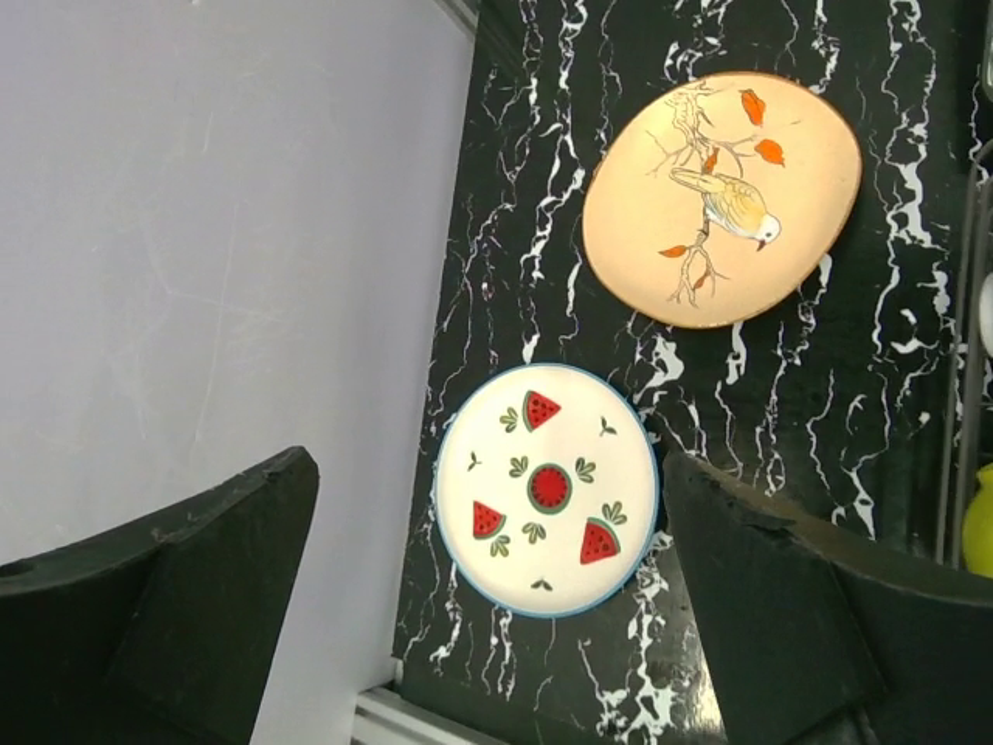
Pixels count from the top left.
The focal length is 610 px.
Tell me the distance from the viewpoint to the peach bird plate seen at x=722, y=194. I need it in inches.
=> 18 inches
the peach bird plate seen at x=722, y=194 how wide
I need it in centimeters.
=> 20 centimeters
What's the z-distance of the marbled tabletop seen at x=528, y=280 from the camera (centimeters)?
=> 56 centimeters
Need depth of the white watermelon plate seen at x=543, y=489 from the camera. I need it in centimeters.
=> 51 centimeters
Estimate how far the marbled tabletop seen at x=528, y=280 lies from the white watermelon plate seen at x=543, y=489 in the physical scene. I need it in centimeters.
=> 19 centimeters
